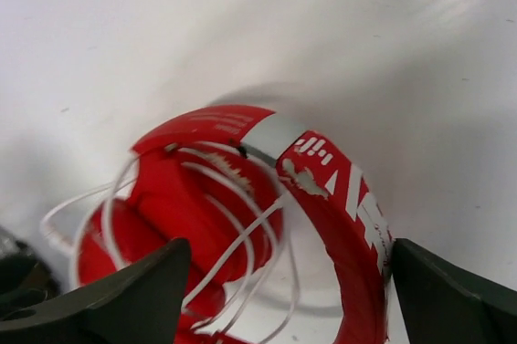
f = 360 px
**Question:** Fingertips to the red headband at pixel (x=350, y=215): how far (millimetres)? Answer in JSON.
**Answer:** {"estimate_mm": 38}

